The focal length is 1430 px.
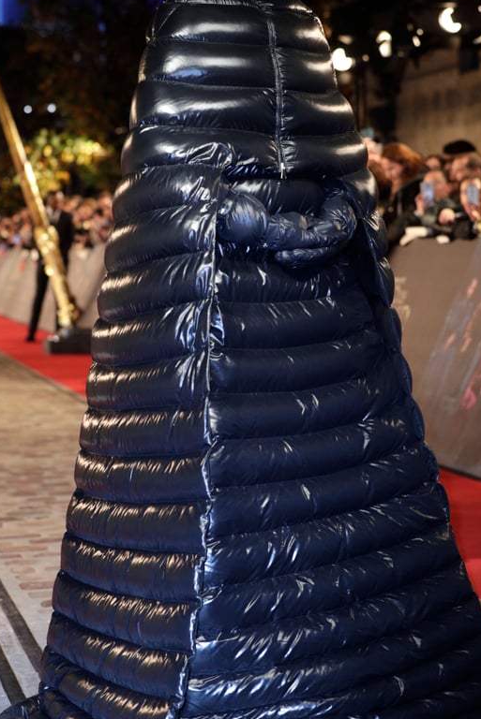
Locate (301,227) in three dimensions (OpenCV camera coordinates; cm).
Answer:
(17, -36, 389)

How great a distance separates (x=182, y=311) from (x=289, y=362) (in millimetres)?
333

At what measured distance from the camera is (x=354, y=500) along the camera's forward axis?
3.97 m

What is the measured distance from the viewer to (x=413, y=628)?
401 cm

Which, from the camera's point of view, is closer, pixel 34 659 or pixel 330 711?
pixel 330 711

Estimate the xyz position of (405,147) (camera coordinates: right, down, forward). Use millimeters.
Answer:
(1315, -1692, 11331)

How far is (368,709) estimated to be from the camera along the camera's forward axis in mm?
3872

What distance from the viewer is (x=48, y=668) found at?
14.0 ft

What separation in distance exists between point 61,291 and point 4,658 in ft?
39.7

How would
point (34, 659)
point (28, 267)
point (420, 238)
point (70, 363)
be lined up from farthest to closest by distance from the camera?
point (28, 267)
point (70, 363)
point (420, 238)
point (34, 659)

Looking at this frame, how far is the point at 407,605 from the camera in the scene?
13.1 ft

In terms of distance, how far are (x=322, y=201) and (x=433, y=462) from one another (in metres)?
0.83

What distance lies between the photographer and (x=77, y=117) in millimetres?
25484

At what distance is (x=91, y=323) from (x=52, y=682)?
528 inches

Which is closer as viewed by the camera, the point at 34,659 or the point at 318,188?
the point at 318,188

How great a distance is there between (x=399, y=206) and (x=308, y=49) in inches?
262

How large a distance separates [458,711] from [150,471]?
1.11 metres

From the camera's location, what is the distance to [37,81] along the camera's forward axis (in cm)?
3115

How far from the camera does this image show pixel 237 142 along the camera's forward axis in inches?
153

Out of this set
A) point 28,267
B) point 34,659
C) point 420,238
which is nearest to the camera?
point 34,659

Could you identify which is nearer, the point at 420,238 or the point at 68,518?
the point at 68,518

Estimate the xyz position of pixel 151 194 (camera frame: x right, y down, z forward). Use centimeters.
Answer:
(-25, -46, 393)

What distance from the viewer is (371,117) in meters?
22.4
